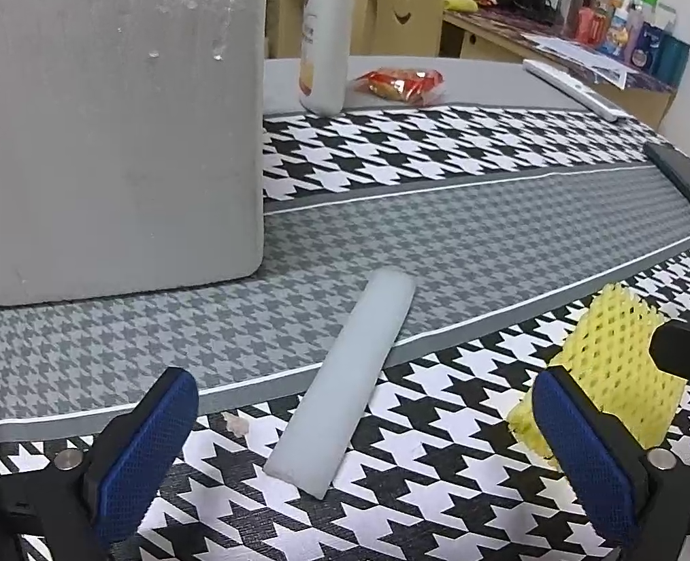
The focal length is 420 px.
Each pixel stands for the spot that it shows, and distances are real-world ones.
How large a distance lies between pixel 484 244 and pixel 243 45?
0.558 feet

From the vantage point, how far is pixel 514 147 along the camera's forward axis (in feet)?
1.076

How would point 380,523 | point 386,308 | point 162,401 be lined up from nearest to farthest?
point 162,401
point 380,523
point 386,308

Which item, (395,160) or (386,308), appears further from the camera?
(395,160)

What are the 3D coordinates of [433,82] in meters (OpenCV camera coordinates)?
(0.084, -0.189, 0.364)

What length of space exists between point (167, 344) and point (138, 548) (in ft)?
0.287

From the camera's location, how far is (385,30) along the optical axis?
1130mm

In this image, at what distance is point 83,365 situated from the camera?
0.506 feet

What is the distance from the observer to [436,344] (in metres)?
0.182

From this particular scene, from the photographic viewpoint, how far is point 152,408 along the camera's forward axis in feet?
0.293

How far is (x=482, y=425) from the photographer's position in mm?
154

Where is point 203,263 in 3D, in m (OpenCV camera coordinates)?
(-0.064, -0.007, 0.181)

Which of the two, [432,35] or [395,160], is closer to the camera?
[395,160]

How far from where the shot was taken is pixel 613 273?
225 mm

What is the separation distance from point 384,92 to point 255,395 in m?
0.312

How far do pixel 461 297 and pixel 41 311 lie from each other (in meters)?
0.212

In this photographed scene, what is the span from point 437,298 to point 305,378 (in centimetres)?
7.6

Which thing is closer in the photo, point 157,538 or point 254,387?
point 157,538

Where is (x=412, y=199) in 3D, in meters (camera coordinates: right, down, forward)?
(0.043, -0.051, 0.258)

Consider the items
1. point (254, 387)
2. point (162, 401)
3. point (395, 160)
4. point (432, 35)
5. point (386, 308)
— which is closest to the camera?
point (162, 401)

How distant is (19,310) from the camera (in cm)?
16.7

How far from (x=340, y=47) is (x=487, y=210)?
6.73 inches

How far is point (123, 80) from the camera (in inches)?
4.43
